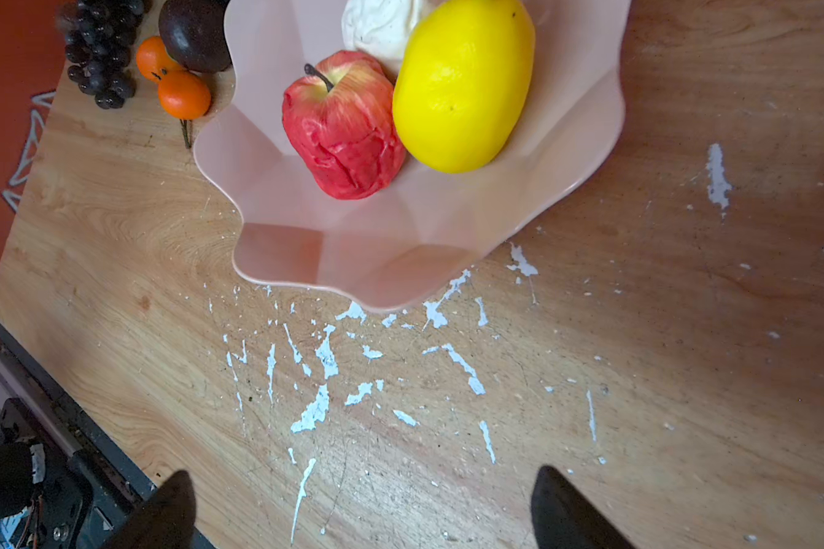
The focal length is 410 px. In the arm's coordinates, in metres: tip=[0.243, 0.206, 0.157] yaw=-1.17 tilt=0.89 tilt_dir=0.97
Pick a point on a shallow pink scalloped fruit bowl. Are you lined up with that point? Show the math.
Shallow pink scalloped fruit bowl: at (380, 248)
Going straight down, the gripper lands at: (513, 417)
Offset right in the picture ≈ -0.057 m
Offset up in the picture ≈ 0.085 m
Picture right, in the arm's axes = (cos(yaw), sin(yaw)) = (cos(-1.17), sin(-1.17)) = (0.390, -0.921)
Picture up, in the arm's axes = (-sin(yaw), cos(yaw)) = (0.921, 0.390)
Move = offset right × picture right + offset up × picture up = -0.057 × (0.390, -0.921) + 0.085 × (0.921, 0.390) = (0.056, 0.086) m
Target = tip + move = (0.243, 0.206) + (0.056, 0.086) = (0.299, 0.292) m
Distance to move = √(0.056² + 0.086²) = 0.103 m
Lined up (within 0.02 m)? 0.103 ≥ 0.02, so no
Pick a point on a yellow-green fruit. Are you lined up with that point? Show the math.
Yellow-green fruit: at (462, 87)
Going straight down, the gripper lands at: (513, 417)
Offset right in the picture ≈ 0.010 m, after correcting for the viewing angle (in raw pixels, the point is left of the landing spot)
Offset up in the picture ≈ 0.129 m
Picture right, in the arm's axes = (cos(yaw), sin(yaw)) = (cos(-1.17), sin(-1.17)) = (0.390, -0.921)
Picture up, in the arm's axes = (-sin(yaw), cos(yaw)) = (0.921, 0.390)
Move = offset right × picture right + offset up × picture up = 0.010 × (0.390, -0.921) + 0.129 × (0.921, 0.390) = (0.123, 0.041) m
Target = tip + move = (0.243, 0.206) + (0.123, 0.041) = (0.366, 0.247) m
Distance to move = √(0.123² + 0.041²) = 0.130 m
Lined up (within 0.02 m)? 0.130 ≥ 0.02, so no
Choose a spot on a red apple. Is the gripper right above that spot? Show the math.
Red apple: at (335, 113)
Going straight down, the gripper lands at: (513, 417)
Offset right in the picture ≈ -0.056 m
Offset up in the picture ≈ 0.141 m
Picture right, in the arm's axes = (cos(yaw), sin(yaw)) = (cos(-1.17), sin(-1.17)) = (0.390, -0.921)
Picture up, in the arm's axes = (-sin(yaw), cos(yaw)) = (0.921, 0.390)
Move = offset right × picture right + offset up × picture up = -0.056 × (0.390, -0.921) + 0.141 × (0.921, 0.390) = (0.108, 0.107) m
Target = tip + move = (0.243, 0.206) + (0.108, 0.107) = (0.351, 0.313) m
Distance to move = √(0.108² + 0.107²) = 0.152 m
Lined up (within 0.02 m)? 0.152 ≥ 0.02, so no
